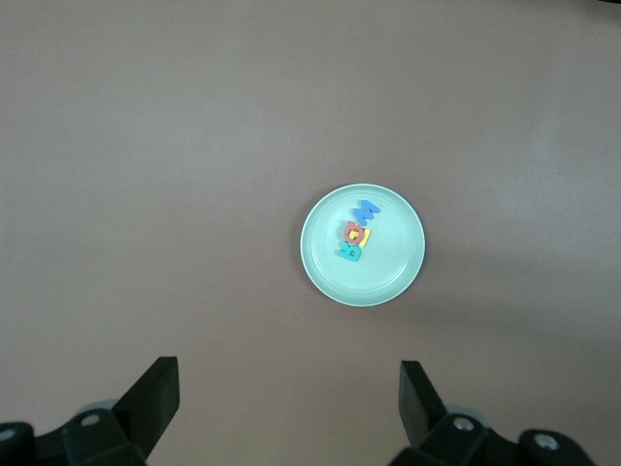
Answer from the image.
What's the camera depth reading for the mint plate at (382, 266)? Tell me briefly.

Maybe 62.4 centimeters.

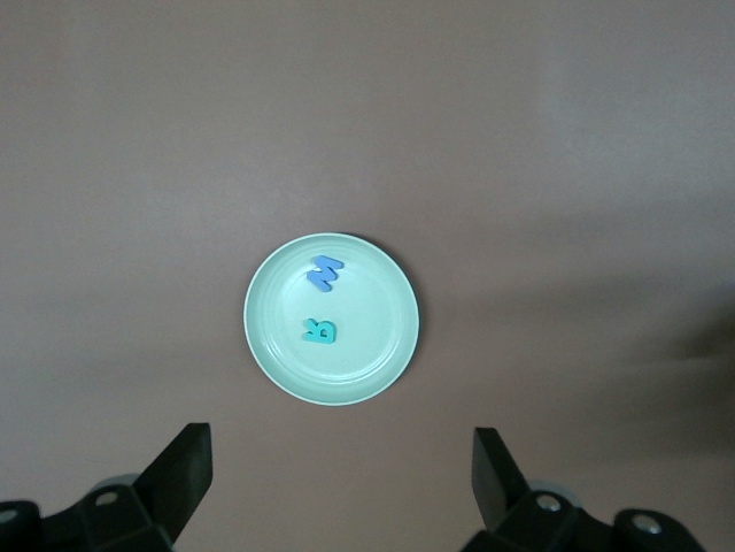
What's the camera depth reading for the surface at (160, 434)? Tell me briefly.

Maybe 57.1 centimeters.

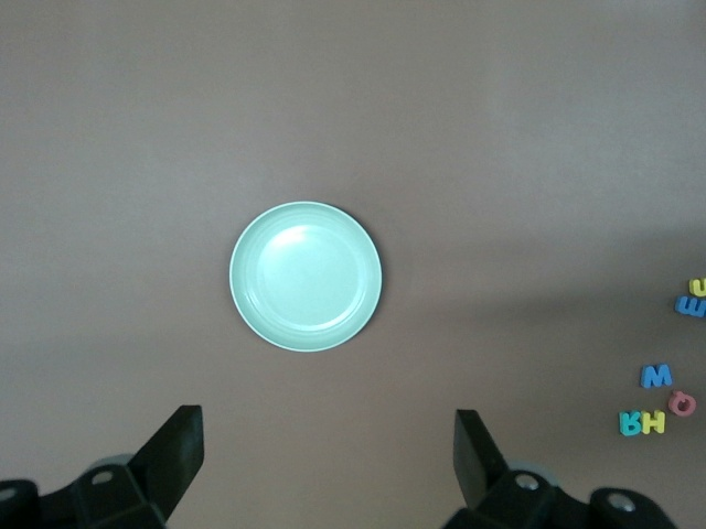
What's the camera depth reading for the surface at (211, 34)? Tell me briefly.

Maybe 54.7 centimeters.

